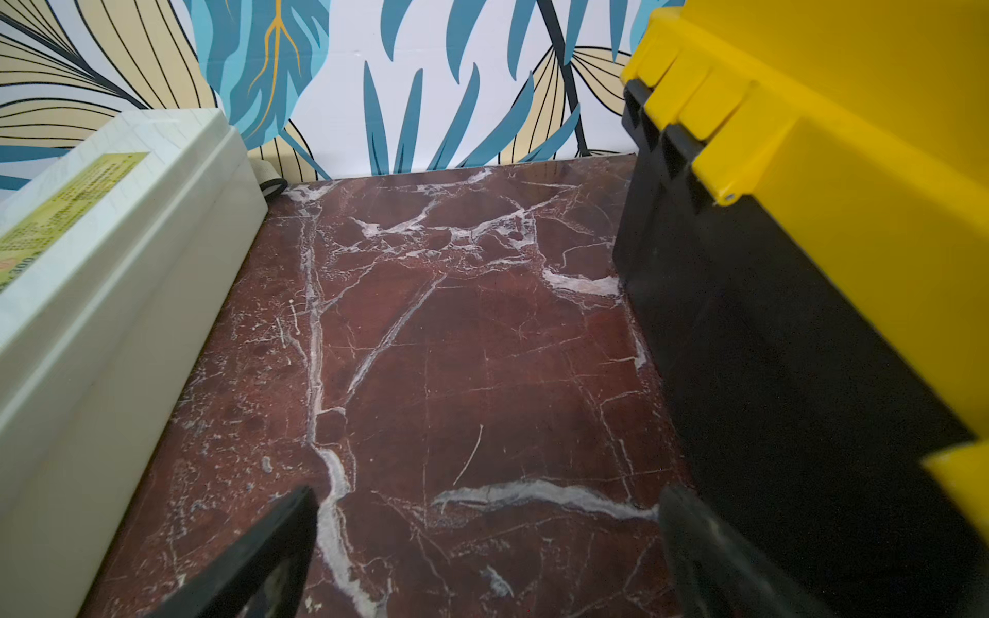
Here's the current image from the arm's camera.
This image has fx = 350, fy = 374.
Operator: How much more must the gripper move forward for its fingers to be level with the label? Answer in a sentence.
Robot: Depth-wise, along the approach, the label lies in front of the fingers by 5.4 inches.
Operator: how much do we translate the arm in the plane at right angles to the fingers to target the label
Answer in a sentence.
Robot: Lining the jaws up with the label requires a translation of 9.2 inches to the left and 1.9 inches up.
